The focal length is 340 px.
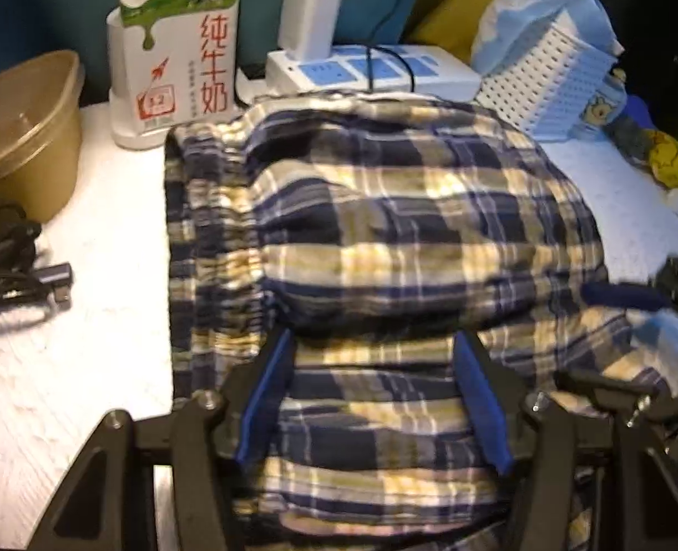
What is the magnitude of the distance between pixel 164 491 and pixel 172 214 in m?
0.105

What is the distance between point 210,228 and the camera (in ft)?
0.363

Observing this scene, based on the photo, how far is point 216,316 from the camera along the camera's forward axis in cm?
11.2

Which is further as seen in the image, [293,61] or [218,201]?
[293,61]

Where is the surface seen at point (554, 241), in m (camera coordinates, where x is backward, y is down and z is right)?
(-0.147, -0.016, 0.109)

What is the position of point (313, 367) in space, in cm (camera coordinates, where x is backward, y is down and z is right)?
(-11.7, 3.2, -0.9)

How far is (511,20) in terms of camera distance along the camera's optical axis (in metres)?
0.184

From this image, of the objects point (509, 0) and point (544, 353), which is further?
point (509, 0)

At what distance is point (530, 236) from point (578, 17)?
0.646 feet

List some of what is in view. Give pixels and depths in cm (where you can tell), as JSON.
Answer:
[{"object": "white cloth-covered table", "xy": [39, 390]}, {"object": "brown lidded container", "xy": [0, 135]}, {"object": "milk carton", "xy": [180, 30], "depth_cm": 12.7}, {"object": "white perforated basket", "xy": [550, 74], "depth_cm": 19.9}, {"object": "white power strip", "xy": [379, 67], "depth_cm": 22.4}]

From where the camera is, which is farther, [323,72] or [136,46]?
[323,72]

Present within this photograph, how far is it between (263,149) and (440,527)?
147mm

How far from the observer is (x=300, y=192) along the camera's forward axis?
0.115 m

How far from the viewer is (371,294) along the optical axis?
11.1 centimetres

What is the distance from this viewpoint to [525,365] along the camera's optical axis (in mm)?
131

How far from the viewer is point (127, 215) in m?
0.150

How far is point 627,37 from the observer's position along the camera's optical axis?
20.22 inches

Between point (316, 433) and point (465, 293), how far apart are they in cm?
7.1
